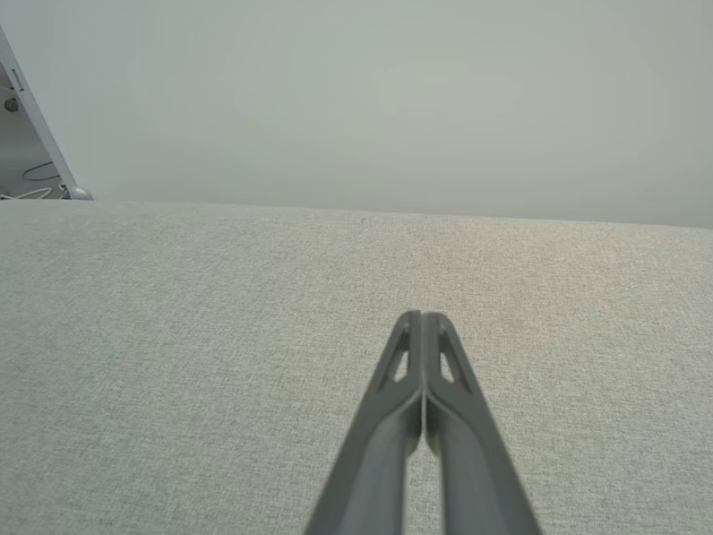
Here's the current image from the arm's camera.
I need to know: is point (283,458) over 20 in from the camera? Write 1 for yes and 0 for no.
0
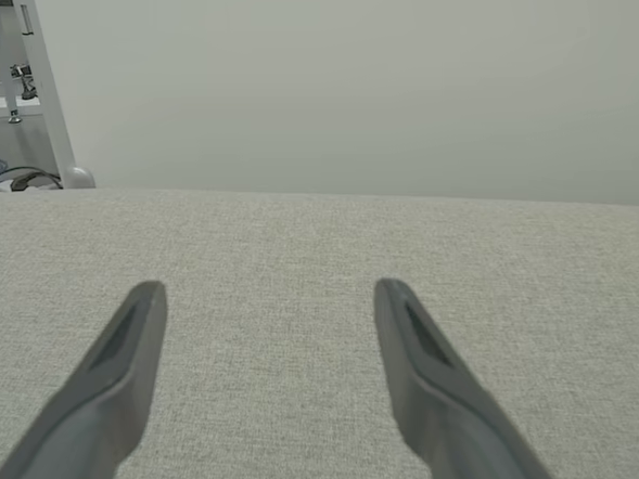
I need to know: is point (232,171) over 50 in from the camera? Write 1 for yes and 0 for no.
0
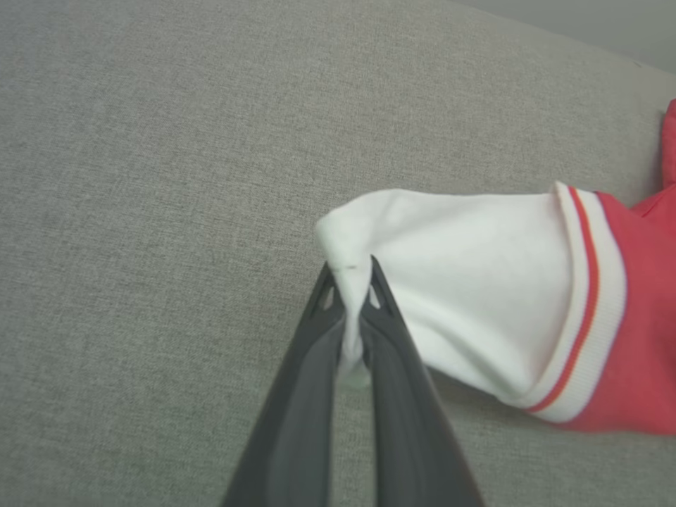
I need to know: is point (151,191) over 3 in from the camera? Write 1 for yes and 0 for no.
1
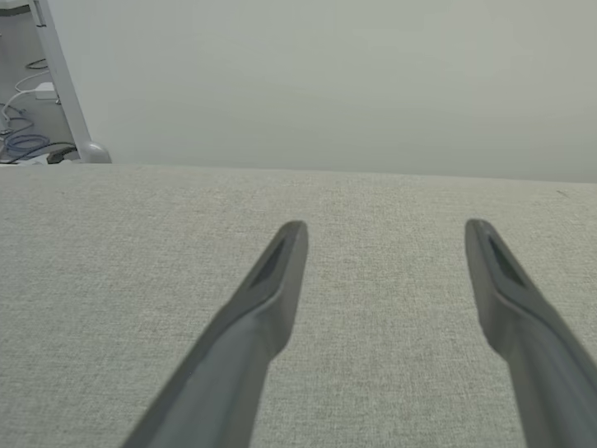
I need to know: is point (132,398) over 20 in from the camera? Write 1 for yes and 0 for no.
0
